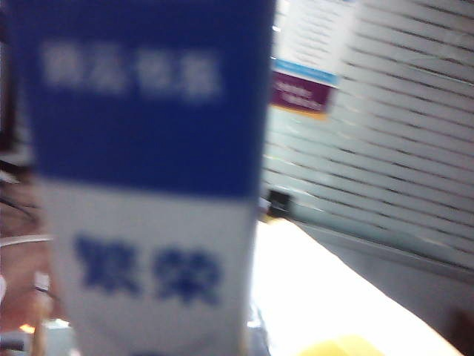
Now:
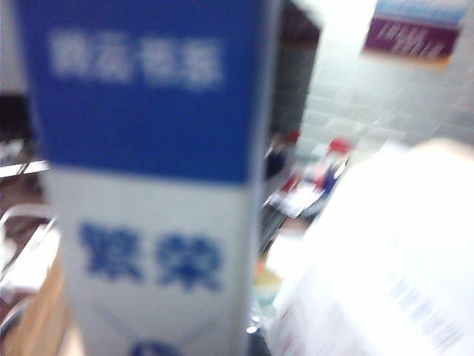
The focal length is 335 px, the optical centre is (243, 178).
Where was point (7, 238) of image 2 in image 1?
out of view
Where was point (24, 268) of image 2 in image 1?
out of view
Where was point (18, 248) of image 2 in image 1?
out of view
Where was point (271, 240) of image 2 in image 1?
hidden
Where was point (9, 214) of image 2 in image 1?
out of view
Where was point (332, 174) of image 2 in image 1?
hidden
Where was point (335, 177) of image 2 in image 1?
hidden
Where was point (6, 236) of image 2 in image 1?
out of view
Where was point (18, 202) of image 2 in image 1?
out of view
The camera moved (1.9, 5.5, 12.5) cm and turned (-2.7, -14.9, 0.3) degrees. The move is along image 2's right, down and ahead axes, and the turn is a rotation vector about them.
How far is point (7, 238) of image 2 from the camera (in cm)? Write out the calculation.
In image 1: out of view, so can't triangulate
Estimated depth ~ 60.7 cm
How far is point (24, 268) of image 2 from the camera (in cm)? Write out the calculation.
In image 1: out of view, so can't triangulate
Estimated depth ~ 54.3 cm
